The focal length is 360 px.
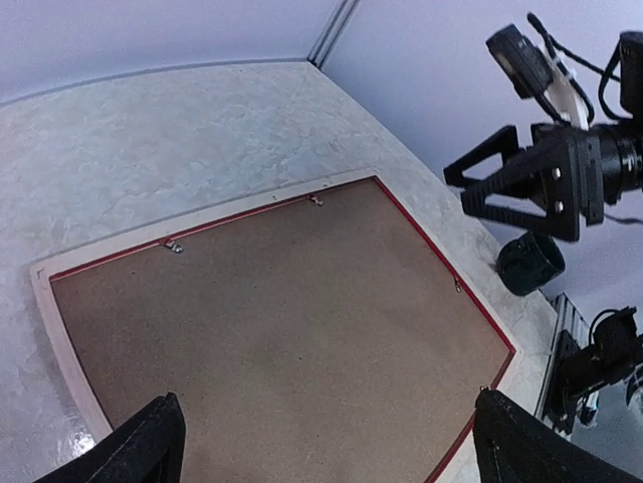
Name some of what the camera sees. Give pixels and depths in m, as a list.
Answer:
- mug (527, 264): 0.472 m
- backing board (281, 322): 0.294 m

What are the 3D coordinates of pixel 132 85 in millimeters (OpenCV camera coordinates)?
(-257, -212, 399)

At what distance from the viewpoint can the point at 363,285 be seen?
36.2cm

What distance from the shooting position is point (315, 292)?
32.8 centimetres

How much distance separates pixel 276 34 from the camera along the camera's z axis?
1.963 ft

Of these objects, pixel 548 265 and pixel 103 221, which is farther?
pixel 548 265

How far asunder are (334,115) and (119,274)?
44.3cm

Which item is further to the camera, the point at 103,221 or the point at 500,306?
the point at 500,306

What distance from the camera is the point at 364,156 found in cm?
53.4

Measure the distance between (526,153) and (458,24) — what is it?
0.512 metres

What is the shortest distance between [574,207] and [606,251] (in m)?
0.519

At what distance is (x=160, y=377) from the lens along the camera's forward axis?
0.726 feet

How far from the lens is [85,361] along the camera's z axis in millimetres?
204

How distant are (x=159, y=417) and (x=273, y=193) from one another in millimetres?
303

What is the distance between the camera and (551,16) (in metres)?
0.426

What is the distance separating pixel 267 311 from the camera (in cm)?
29.4

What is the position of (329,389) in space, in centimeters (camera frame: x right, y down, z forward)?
(0.6, 12.3, 27.9)

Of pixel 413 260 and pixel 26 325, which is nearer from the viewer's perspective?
pixel 26 325
